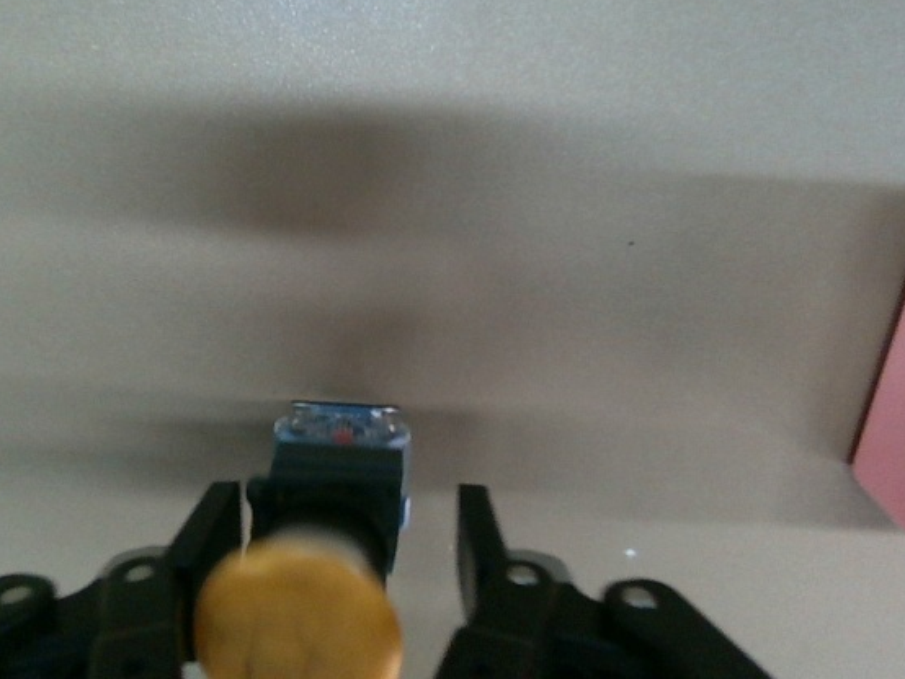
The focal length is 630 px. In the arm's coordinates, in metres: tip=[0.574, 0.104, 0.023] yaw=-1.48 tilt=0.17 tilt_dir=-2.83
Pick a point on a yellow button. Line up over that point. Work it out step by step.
Yellow button: at (301, 614)
Spot straight below the gripper: (354, 460)
Offset right in the image ≈ -0.009 m
Offset up in the image ≈ 0.014 m, after correcting for the viewing angle (in raw pixels, the point is below the landing spot)
Image right, in the arm's axes = (cos(yaw), sin(yaw)) = (cos(-1.48), sin(-1.48)) = (0.091, -0.996)
Image up, in the arm's axes = (-sin(yaw), cos(yaw)) = (0.996, 0.091)
Move = offset right · image right + offset up · image up = -0.009 · (0.091, -0.996) + 0.014 · (0.996, 0.091) = (0.013, 0.010) m
New position = tip + move = (0.574, 0.104) + (0.013, 0.010) = (0.587, 0.114) m
Distance to move = √(0.013² + 0.010²) = 0.016 m
Lined up before the move (within 0.02 m)? 0.016 < 0.02, so yes
